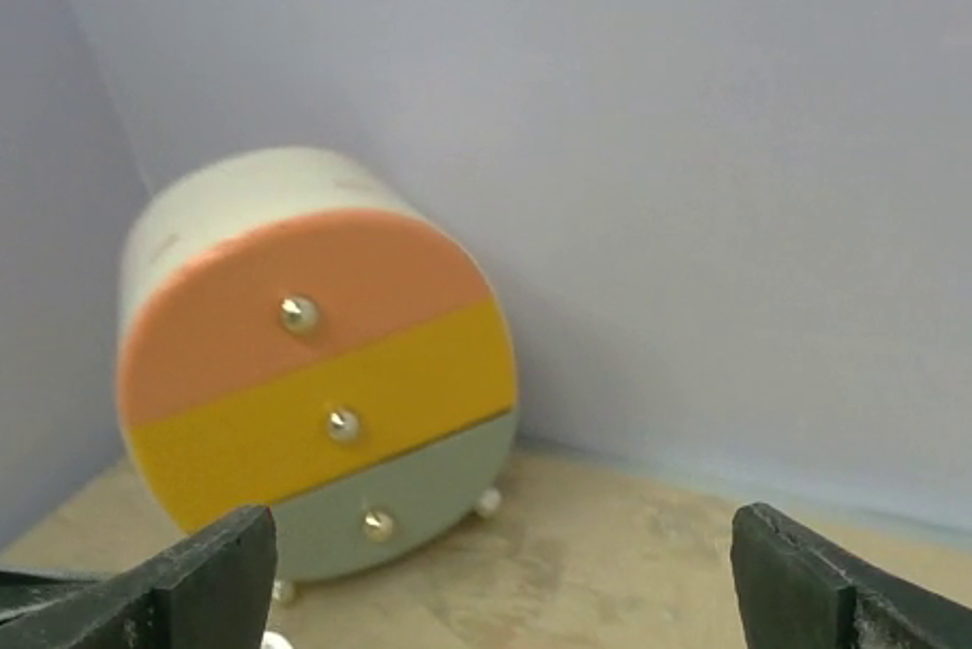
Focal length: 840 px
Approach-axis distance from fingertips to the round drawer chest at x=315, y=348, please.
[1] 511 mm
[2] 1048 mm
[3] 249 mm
3
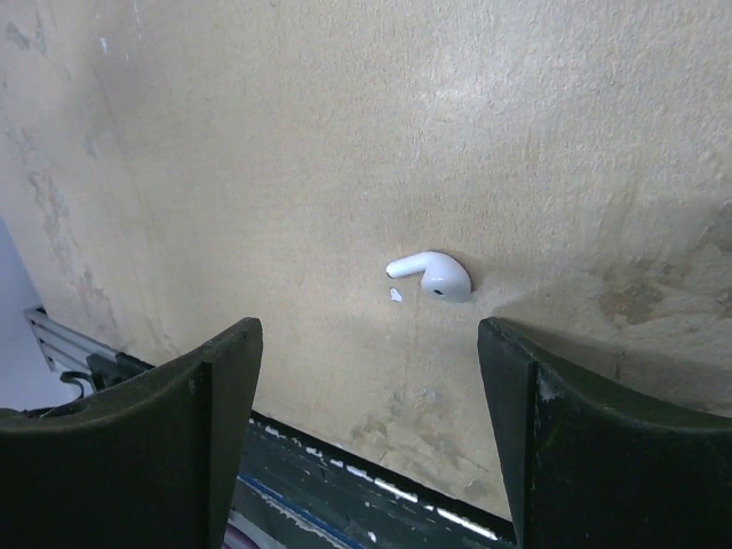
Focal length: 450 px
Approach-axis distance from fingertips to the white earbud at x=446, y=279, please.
8 mm
